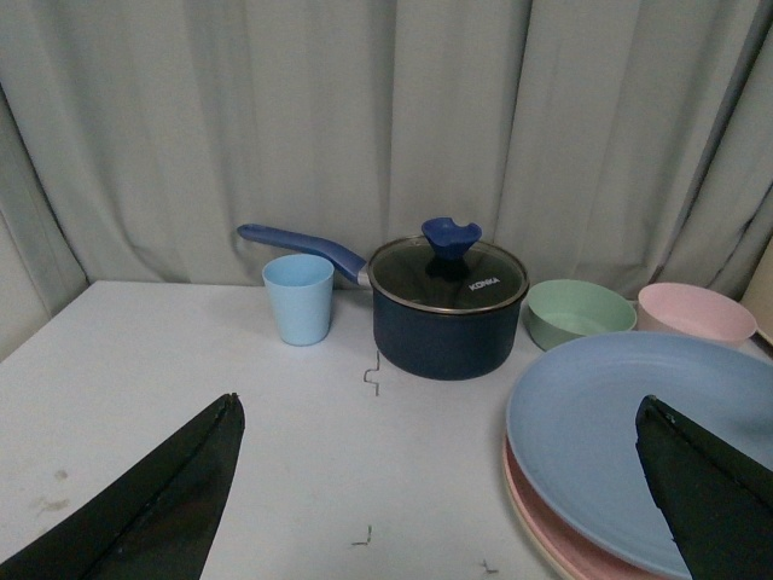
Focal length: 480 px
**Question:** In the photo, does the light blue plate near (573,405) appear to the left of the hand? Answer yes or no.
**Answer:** No.

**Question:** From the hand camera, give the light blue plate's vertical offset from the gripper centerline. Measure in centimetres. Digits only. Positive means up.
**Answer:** -23.6

